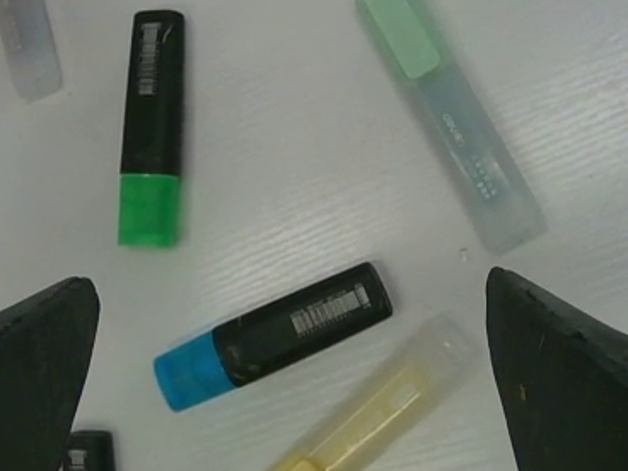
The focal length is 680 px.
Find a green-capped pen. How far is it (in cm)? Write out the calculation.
Location: (152, 125)
Edges: (149, 247), (156, 11)
Apparent size = √((156 - 149)² + (247 - 11)²) = 236 px
Actual size ≈ 10.4 cm
Depth = focal length · actual size / apparent size = 680 · 10.4 / 236 = 30.0 cm
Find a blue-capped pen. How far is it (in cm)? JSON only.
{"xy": [277, 333], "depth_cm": 27.4}
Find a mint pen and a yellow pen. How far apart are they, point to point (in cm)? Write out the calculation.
Mint pen: pixel (449, 108), depth ≈ 25.7 cm
Yellow pen: pixel (352, 430), depth ≈ 26.7 cm
Difference in the image plane ≈ 13.2 cm
Depth difference = 26.7 - 25.7 = 1.0 cm
Distance = √(difference in the image plane² + depth difference²) = √(13.2² + 1.0²) = 13.2 cm
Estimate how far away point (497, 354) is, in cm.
14.1
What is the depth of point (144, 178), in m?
0.292
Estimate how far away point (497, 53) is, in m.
0.264
